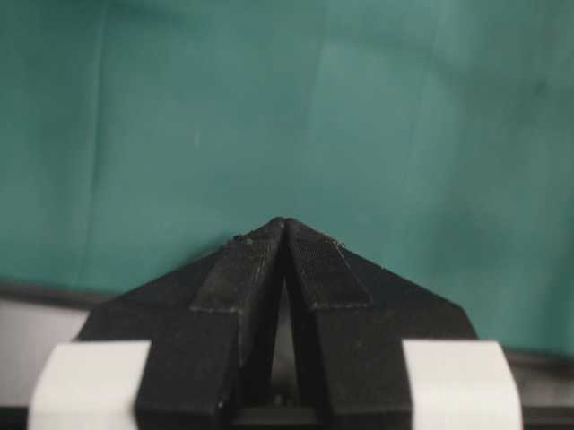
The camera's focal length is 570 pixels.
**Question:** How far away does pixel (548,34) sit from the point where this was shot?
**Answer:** 43.8 cm

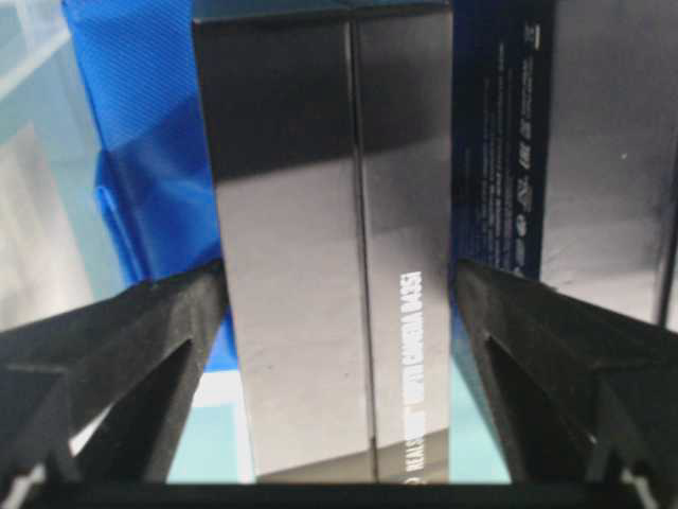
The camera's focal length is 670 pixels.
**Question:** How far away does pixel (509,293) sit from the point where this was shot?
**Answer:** 12.9 cm

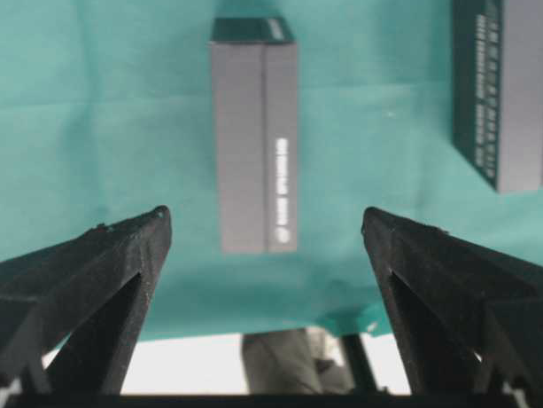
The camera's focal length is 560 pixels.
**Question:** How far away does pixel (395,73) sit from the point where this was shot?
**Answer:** 43.0 cm

